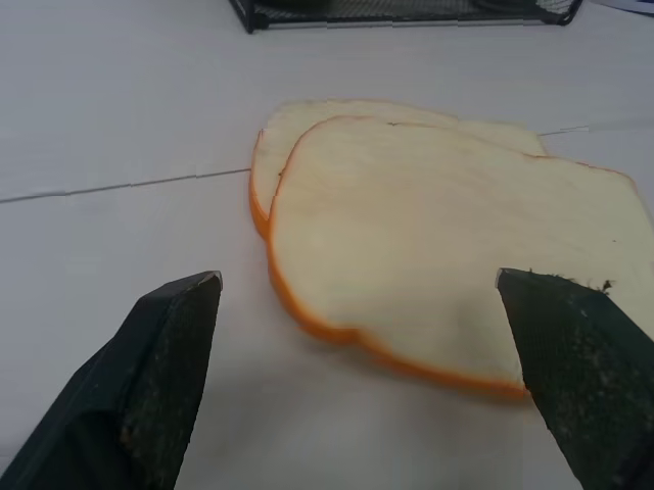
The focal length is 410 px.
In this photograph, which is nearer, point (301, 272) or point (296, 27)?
point (301, 272)

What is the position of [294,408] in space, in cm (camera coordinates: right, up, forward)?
(-0.9, -4.4, 10.8)

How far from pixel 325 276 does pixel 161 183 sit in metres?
0.083

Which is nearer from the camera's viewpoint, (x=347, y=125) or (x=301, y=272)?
(x=301, y=272)

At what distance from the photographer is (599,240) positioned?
15.6 centimetres

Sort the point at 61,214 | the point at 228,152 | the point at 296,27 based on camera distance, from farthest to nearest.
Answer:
the point at 296,27, the point at 228,152, the point at 61,214

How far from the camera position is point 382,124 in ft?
0.595

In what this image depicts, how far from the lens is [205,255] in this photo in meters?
0.138

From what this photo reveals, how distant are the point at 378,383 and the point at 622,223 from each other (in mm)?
131

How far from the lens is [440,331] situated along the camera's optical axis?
116 mm

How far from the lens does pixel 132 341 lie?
65mm

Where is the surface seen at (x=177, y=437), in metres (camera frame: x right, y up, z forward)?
(-0.027, -0.034, 0.071)

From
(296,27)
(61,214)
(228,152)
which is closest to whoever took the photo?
(61,214)

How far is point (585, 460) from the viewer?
0.225 feet

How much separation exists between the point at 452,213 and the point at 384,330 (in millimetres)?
59

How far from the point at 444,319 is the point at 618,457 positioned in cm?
5.9

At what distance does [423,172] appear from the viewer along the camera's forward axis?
0.166 meters

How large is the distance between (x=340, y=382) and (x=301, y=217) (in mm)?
55

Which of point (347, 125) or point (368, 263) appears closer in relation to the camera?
point (368, 263)

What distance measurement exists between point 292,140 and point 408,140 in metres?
0.052

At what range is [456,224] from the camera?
0.148m

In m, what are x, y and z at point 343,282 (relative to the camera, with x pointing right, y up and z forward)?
(0.005, -0.011, 0.122)

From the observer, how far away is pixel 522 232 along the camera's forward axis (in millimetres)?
151
